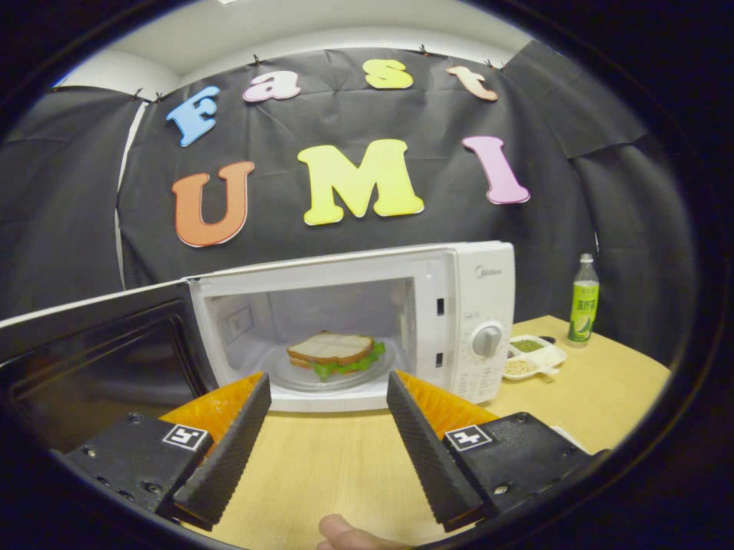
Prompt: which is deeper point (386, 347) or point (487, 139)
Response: Point (487, 139) is more distant.

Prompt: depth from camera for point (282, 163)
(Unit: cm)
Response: 64.6 centimetres.

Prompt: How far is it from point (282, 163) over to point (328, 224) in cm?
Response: About 27.3 centimetres.

